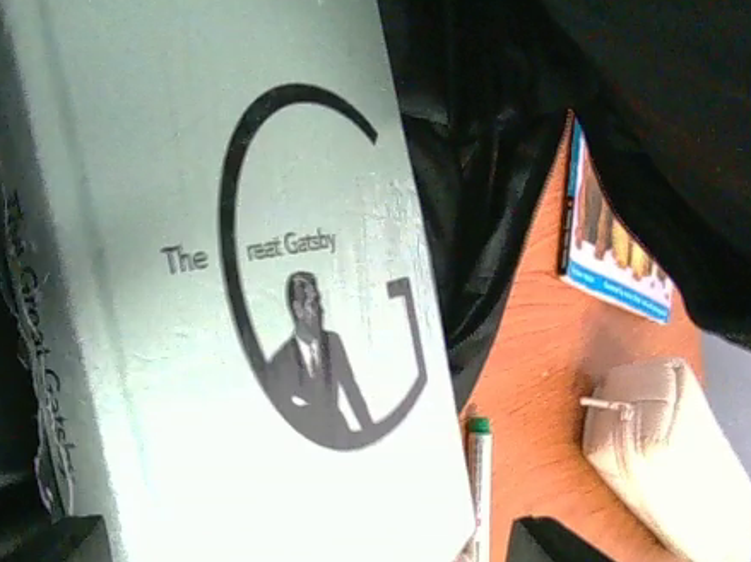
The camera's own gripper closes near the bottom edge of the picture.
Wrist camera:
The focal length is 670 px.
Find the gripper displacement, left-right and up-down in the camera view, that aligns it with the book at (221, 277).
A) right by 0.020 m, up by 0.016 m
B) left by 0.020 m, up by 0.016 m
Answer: B
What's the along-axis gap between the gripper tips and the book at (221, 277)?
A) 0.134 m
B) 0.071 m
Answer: B
